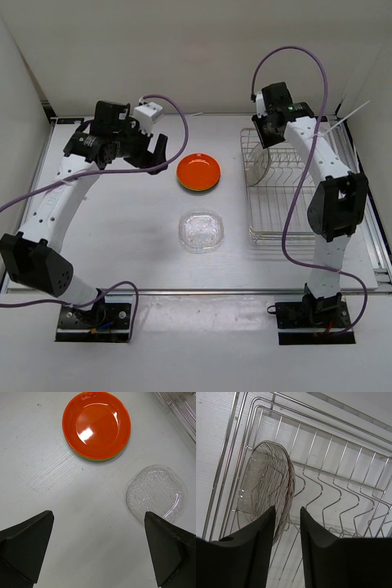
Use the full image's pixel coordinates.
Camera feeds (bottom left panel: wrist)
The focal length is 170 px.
What's the fingertip-to-target distance if the target is the orange plate seen at (97, 425) in centimeters? No need to be exact. 29
Along the gripper's forward direction, how far do the fingertips have left to the yellow-green plate seen at (98, 459) in centimeters? No need to be exact. 22
